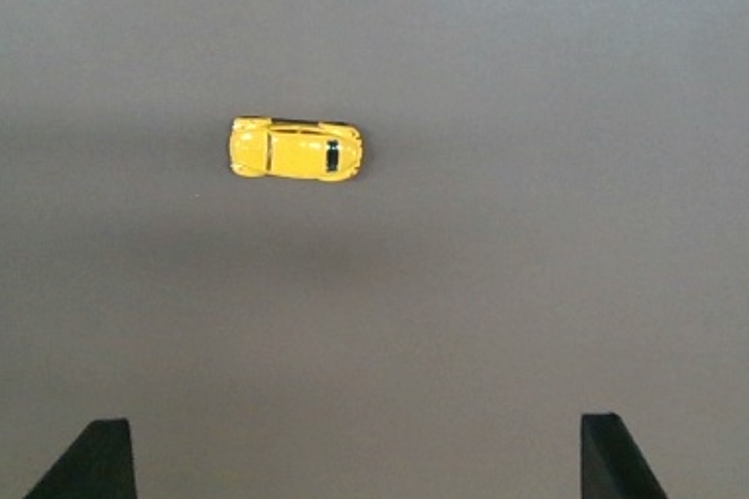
Query: Before approaching the yellow beetle car @ x=268, y=146, how far must I move horizontally and vertically to be lined up? No need to be exact.
Result: 94mm left, 14mm up.
